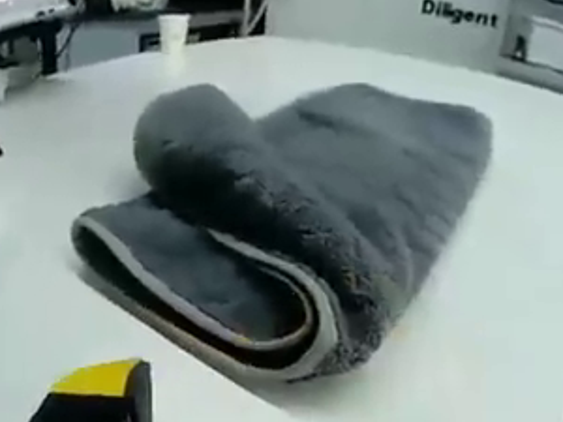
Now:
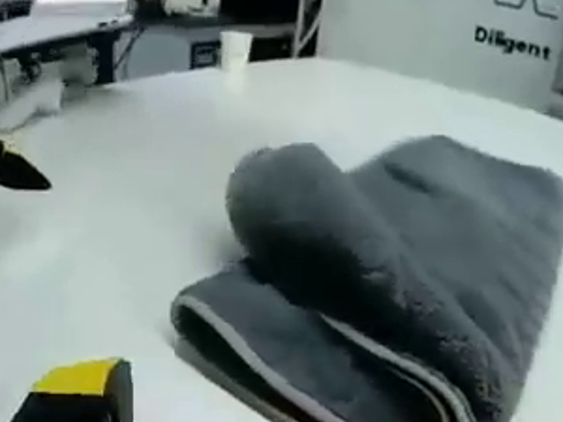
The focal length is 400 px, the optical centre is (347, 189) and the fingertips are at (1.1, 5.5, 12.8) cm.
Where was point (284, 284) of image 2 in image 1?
[179, 208]
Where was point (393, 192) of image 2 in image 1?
[297, 128]
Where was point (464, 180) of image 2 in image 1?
[375, 118]
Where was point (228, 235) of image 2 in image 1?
[136, 175]
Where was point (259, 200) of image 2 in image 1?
[155, 134]
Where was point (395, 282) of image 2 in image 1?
[262, 184]
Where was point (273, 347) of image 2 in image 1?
[157, 258]
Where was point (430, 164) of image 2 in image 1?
[344, 106]
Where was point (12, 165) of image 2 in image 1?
out of view
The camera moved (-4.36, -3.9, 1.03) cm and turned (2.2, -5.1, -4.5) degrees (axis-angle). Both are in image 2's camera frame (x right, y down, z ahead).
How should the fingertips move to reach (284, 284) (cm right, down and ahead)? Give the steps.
Match in image 1: (179, 208)
Lens distortion: small
Corrected for the turn = (179, 208) rotated by (-2.2, 5.1, 4.5) degrees = (218, 211)
Parallax in y = 211 - 284 = -73 px
Pixels from centre = 211 - 189 = 22 px
Depth = (focal length · move down - pixels from centre · move ahead) / parallax = (400 · (-3.9) - 22 · 1.03) / (-73) = (-1560 - 22.66) / (-73) = -1582.66 / (-73) = 21.7 cm
Right of the camera = (x - centre x) · depth / focal length = (284 - 347) · 21.7 / 400 = -3.4 cm
Down from the camera = (y - centre y) · depth / focal length = (284 - 189) · 21.7 / 400 = 5.2 cm
From the fingertips = (right, down, depth) - fingertips = (-3.4, 5.2, 21.7) - (1.1, 5.5, 12.8) = (-4.5, -0.3, 8.9) cm
Would closing now pinch that exact spot? no
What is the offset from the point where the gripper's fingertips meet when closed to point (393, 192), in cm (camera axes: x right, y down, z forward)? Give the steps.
Match in image 1: (297, 128)
Lens distortion: small
Corrected for the turn = (297, 128) rotated by (-2.2, 5.1, 4.5) degrees = (337, 142)
Parallax in x = 337 - 393 = -56 px
Pixels from centre = 337 - 347 = -10 px
Depth = (focal length · move right - pixels from centre · move ahead) / parallax = (400 · (-4.36) - (-10) · 1.03) / (-56) = (-1744 - (-10.3)) / (-56) = -1733.7 / (-56) = 31.0 cm
Right of the camera = (x - centre x) · depth / focal length = (393 - 347) · 31.0 / 400 = 3.6 cm
Down from the camera = (y - centre y) · depth / focal length = (192 - 189) · 31.0 / 400 = 0.2 cm
From the fingertips = (right, down, depth) - fingertips = (3.6, 0.2, 31.0) - (1.1, 5.5, 12.8) = (2.5, -5.3, 18.2) cm
Would closing now pinch that exact spot? no
